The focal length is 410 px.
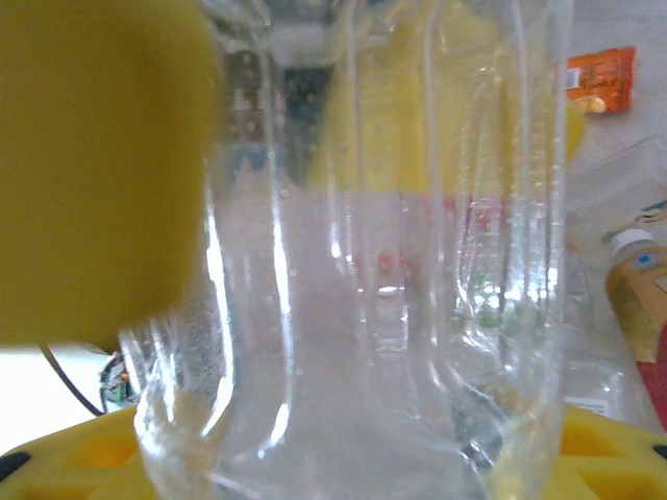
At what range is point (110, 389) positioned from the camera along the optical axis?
0.539m

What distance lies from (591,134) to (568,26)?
187 mm

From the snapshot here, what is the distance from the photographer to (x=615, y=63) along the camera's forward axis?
0.395m

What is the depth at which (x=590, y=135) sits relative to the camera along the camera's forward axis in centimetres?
43.4

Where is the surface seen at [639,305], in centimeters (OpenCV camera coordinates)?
(20.6, 3.6, 26.9)

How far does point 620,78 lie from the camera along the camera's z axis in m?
0.392

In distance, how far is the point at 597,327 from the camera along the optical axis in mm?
301

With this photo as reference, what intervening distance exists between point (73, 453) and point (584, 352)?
31.7cm

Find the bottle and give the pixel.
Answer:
[386, 261]

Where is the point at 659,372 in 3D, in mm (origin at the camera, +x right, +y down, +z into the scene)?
(198, 72, 243)

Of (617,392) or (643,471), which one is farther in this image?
(617,392)

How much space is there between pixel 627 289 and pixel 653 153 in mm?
180

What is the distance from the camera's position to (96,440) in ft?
0.216

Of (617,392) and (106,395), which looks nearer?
(617,392)

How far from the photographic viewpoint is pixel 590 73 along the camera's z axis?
0.407m

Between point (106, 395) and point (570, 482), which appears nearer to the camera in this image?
point (570, 482)

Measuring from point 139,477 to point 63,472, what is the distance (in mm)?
10

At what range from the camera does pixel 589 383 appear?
0.270 metres
